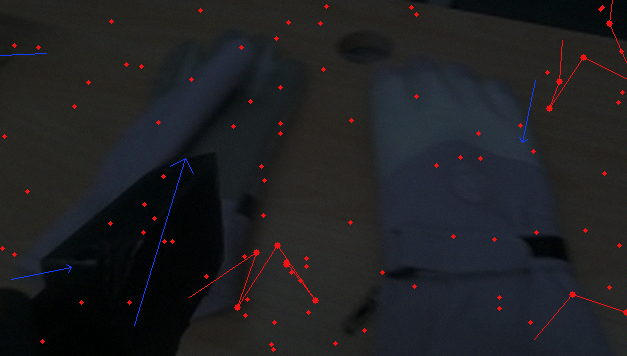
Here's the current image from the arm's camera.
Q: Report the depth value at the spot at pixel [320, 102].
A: Roughly 39.5 centimeters.
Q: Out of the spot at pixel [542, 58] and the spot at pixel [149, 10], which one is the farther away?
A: The spot at pixel [149, 10].
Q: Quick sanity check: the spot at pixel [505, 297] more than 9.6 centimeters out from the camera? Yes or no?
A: Yes.
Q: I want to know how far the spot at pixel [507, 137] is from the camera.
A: Roughly 31.0 centimeters.
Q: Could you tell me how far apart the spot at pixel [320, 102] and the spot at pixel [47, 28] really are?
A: Roughly 28.3 centimeters.
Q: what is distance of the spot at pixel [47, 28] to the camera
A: Roughly 49.5 centimeters.
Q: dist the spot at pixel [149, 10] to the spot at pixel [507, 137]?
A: Roughly 36.9 centimeters.
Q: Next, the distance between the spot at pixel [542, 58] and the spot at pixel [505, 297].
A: Roughly 25.3 centimeters.
